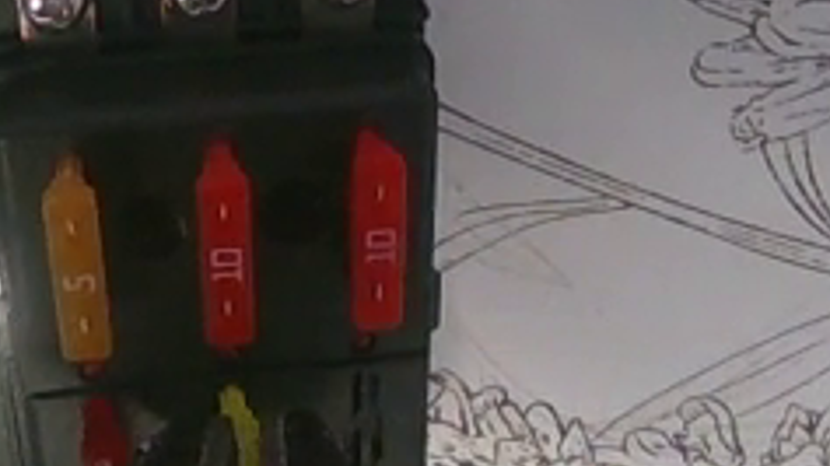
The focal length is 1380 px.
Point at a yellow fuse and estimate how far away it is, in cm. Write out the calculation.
Position in the image: (71, 204)
Opposite edges: (63, 160), (90, 365)
Size in pixels = sqrt((90 - 63)^2 + (365 - 160)^2) = 207 px
Actual size: about 2.2 cm
Distance from the camera = focal length * actual size / size in pixels = 1380 * 2.2 / 207 = 14.7 cm
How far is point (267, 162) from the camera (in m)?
0.145
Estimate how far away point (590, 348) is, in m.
0.185
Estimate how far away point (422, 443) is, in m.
0.169
